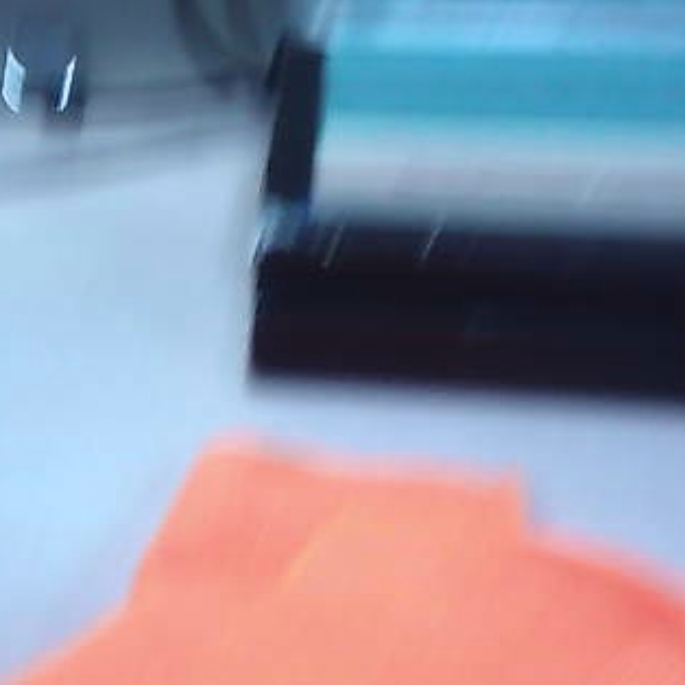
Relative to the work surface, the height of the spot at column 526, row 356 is 1.9 cm.
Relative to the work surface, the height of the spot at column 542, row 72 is 9.4 cm.
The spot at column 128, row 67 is 1.9 cm above the work surface.
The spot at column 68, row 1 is 5.3 cm above the work surface.
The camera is 20.2 cm above the work surface.
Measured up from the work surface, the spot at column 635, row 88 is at 9.0 cm.
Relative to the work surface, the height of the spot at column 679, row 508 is 0.0 cm.
